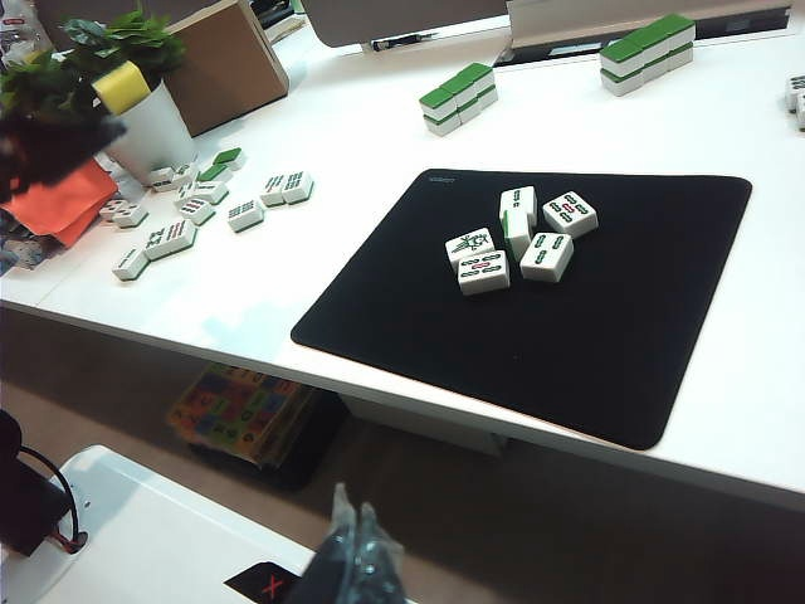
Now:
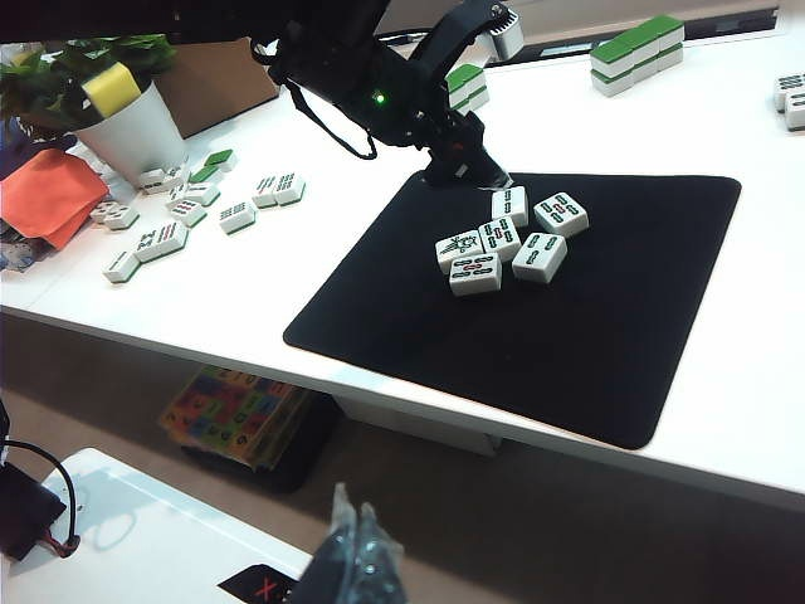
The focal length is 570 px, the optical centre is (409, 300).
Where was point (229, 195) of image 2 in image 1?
[237, 194]
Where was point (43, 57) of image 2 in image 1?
[54, 55]
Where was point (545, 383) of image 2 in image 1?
[553, 383]
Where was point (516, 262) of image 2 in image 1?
[524, 261]
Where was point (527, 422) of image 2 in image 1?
[536, 422]
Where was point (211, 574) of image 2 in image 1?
[218, 571]
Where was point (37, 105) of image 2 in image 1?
[47, 103]
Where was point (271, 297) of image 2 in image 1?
[279, 295]
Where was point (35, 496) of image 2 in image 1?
[43, 493]
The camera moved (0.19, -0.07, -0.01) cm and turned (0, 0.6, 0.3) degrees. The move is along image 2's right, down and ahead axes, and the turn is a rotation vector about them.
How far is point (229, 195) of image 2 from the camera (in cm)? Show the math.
In image 1: (237, 194)
Lens distortion: small
With the camera's turn undone = (237, 194) rotated by (0, -0.6, -0.3) degrees = (230, 195)
Disparity in x = 230 - 229 = 1 px, too small to triangulate
Estimated depth ≈ 87.6 cm
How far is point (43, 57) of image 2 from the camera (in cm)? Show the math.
In image 1: (54, 55)
Lens distortion: small
With the camera's turn undone = (54, 55) rotated by (0, -0.6, -0.3) degrees = (44, 55)
Disparity in y = 55 - 57 = -2 px, too small to triangulate
Estimated depth ≈ 88.2 cm
